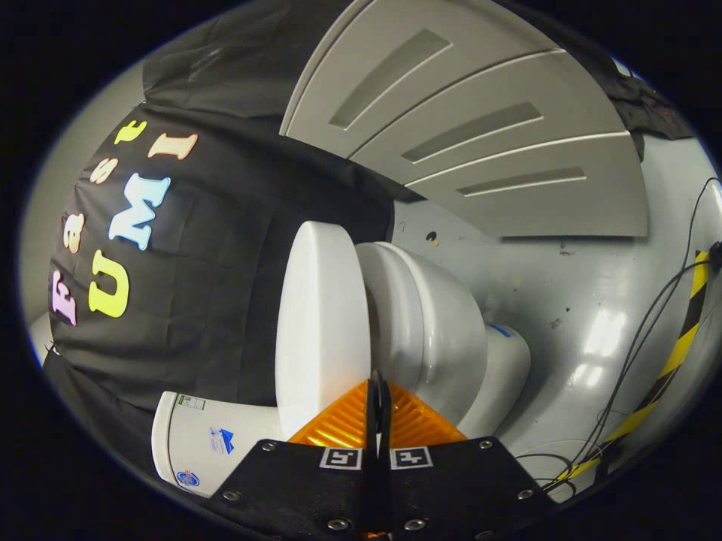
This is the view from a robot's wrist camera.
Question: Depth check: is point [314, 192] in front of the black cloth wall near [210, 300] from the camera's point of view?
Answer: no

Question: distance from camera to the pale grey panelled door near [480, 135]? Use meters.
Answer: The camera is 0.226 meters from the pale grey panelled door near [480, 135].

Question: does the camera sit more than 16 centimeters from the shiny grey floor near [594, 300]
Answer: yes

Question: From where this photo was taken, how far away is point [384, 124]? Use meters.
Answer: About 0.264 meters.

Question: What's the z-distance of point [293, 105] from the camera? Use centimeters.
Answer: Its depth is about 25.4 centimeters.

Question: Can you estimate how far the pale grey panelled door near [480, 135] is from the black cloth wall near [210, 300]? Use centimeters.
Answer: I get 102.9 centimeters.

